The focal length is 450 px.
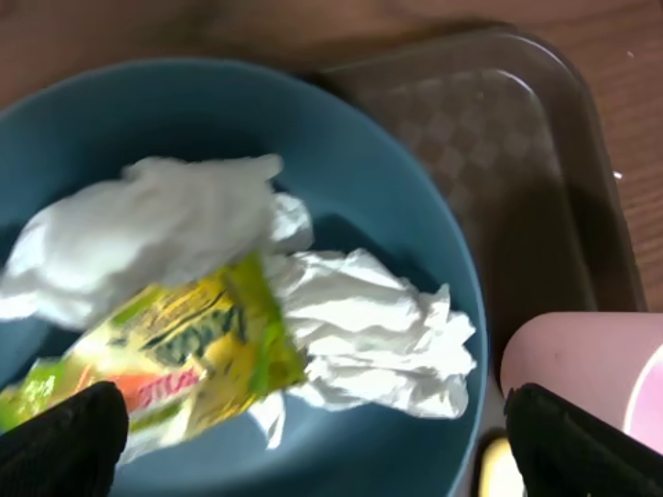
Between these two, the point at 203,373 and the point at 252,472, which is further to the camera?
the point at 252,472

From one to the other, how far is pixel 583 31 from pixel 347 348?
0.206 metres

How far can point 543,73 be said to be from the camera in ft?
0.739

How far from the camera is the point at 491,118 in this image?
0.224m

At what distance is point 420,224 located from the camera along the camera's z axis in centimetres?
17.1

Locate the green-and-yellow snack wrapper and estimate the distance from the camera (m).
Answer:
(181,351), 0.148 m

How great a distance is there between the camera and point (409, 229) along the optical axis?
0.576 feet

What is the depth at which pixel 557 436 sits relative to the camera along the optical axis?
0.080 m

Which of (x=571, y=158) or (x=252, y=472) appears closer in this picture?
(x=252, y=472)

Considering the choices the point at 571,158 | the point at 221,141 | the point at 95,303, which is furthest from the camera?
the point at 571,158

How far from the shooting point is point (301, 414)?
0.200 m

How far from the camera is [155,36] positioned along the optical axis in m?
0.195

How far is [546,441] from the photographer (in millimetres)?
84

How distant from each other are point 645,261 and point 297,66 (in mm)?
205

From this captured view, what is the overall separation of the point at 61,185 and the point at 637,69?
0.937 ft

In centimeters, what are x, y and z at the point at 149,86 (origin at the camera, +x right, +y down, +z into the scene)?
(-6.5, -5.8, 15.6)

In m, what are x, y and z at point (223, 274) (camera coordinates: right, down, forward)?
(-0.036, 0.008, 0.147)

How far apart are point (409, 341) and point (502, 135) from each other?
4.71 inches
